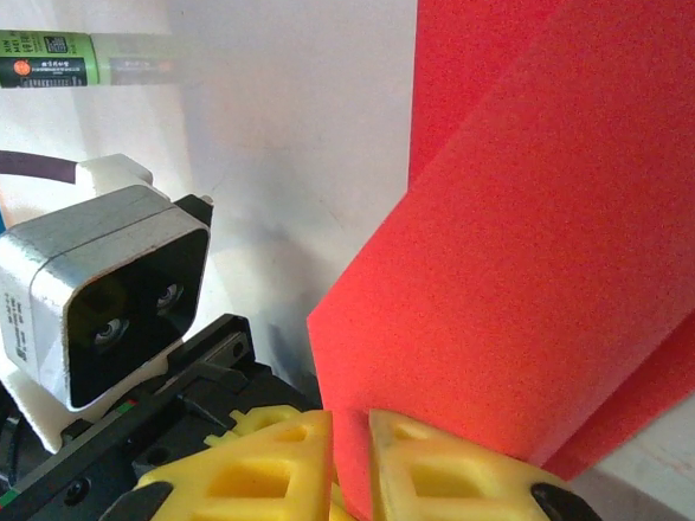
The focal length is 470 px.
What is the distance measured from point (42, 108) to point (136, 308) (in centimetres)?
62.7

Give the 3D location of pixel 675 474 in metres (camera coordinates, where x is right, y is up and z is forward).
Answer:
(0.048, -0.031, 0.067)

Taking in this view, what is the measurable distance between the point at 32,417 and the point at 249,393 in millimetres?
58

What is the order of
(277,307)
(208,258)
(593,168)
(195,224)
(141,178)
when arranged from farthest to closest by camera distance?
1. (208,258)
2. (277,307)
3. (141,178)
4. (195,224)
5. (593,168)

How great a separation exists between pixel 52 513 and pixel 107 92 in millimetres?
440

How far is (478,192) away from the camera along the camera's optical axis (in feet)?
0.237

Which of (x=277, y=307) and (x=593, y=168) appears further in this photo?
(x=277, y=307)

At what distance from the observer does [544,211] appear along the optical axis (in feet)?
0.217

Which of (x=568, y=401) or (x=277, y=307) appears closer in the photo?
(x=568, y=401)

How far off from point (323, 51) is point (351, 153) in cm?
2.8

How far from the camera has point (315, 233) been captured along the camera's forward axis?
147mm

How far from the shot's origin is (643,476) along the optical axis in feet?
0.235

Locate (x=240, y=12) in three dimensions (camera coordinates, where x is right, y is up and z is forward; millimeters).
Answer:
(-36, 84, 158)

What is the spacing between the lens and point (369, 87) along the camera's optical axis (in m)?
0.108

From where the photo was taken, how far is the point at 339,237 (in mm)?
134

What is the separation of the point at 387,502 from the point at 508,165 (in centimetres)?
5.0

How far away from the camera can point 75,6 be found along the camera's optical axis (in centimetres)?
50.7

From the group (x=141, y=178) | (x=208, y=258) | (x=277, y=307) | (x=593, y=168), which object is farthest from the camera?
(x=208, y=258)

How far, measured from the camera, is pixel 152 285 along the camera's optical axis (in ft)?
0.358

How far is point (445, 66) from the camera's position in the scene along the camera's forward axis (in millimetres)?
87

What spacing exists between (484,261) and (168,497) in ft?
0.184

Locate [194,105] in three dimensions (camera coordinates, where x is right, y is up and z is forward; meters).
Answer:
(-0.073, 0.074, 0.223)

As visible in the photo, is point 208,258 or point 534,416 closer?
point 534,416
